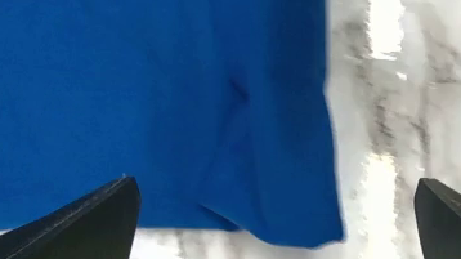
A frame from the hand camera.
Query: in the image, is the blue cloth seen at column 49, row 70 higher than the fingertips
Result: yes
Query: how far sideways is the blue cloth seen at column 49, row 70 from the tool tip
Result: left 102 millimetres
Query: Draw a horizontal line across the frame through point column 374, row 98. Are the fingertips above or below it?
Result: below
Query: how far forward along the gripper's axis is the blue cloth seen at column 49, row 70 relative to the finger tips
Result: 80 millimetres
